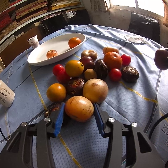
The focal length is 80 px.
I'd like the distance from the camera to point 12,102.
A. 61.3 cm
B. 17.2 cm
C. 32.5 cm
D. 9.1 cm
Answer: B
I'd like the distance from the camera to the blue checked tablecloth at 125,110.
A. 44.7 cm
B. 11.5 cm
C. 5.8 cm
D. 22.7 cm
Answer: B
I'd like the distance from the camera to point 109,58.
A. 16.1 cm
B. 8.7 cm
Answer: A
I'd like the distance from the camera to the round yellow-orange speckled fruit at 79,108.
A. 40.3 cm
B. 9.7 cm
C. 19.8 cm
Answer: B
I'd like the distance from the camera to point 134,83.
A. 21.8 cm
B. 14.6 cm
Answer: B
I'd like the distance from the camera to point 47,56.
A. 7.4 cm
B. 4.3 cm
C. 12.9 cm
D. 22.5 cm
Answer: D
